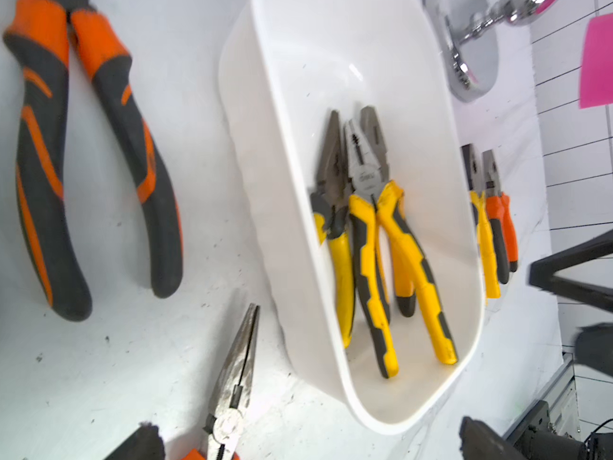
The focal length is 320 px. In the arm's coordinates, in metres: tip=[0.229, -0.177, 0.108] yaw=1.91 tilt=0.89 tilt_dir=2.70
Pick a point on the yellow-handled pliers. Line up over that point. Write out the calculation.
Yellow-handled pliers: at (377, 199)
Where the gripper would land: (187, 375)
Gap right in the image ≈ 0.118 m
Gap up in the image ≈ 0.101 m
Image right, in the arm's axes = (cos(yaw), sin(yaw)) = (cos(1.91), sin(1.91)) = (-0.333, 0.943)
Image up, in the arm's axes = (-sin(yaw), cos(yaw)) = (-0.943, -0.333)
Move = gap right × image right + gap up × image up = 0.118 × (-0.333, 0.943) + 0.101 × (-0.943, -0.333) = (-0.135, 0.078) m
Target = tip + move = (0.229, -0.177) + (-0.135, 0.078) = (0.094, -0.099) m
Distance to move = √((-0.135)² + 0.078²) = 0.156 m
Lined up before the move (within 0.02 m)? 0.156 ≥ 0.02, so no
